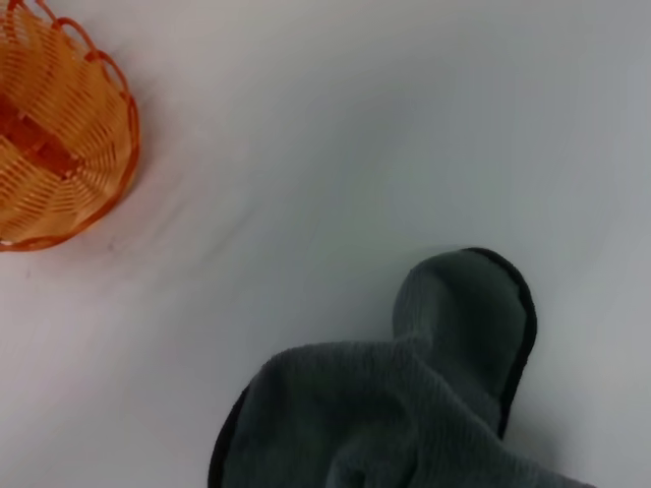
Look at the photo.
Compute the depth of the point at x=155, y=329 in camera coordinates. [m]
approximately 0.340 m
Distance from the point at x=155, y=329 to the point at x=154, y=325, in m?
approximately 0.002 m
How far from the camera would you say the point at x=626, y=72 is, in m?
approximately 0.342 m
Report the depth value at the point at x=154, y=325. [m]
approximately 0.340 m
How far does the camera sit from the point at x=577, y=384, in m?
approximately 0.336 m
